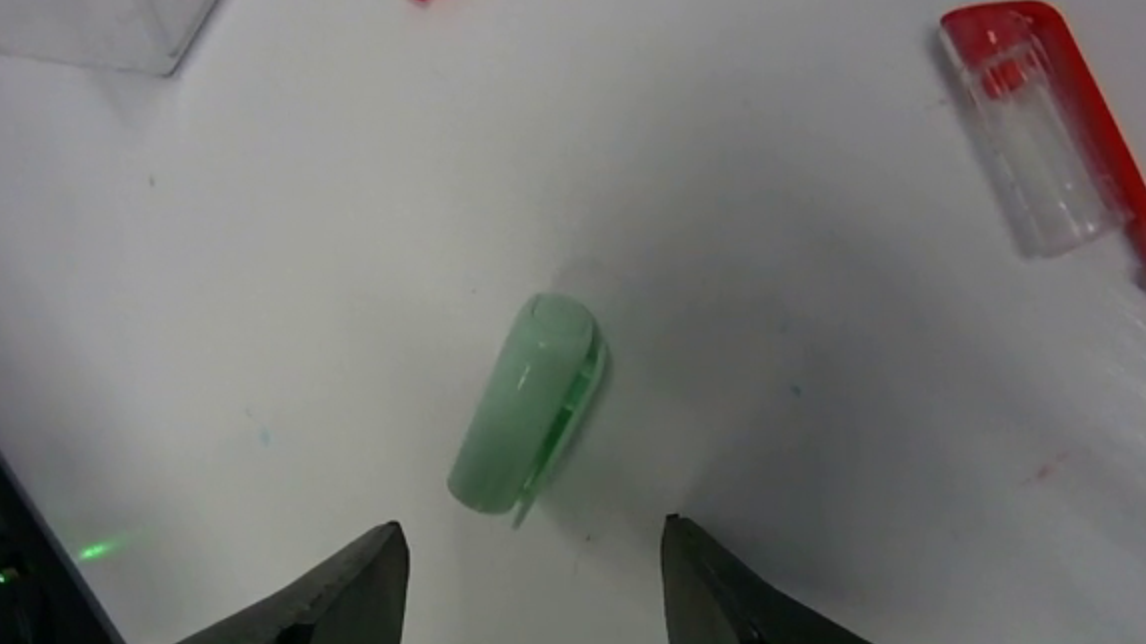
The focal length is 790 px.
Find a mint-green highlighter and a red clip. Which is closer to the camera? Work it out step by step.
Mint-green highlighter: at (547, 375), depth: about 14.0 cm
Red clip: at (983, 31), depth: about 10.3 cm
Compare the depths: 10.3 < 14.0
Closer to the camera: red clip
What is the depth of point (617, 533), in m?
0.157
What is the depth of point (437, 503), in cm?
18.5
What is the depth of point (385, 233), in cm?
17.7
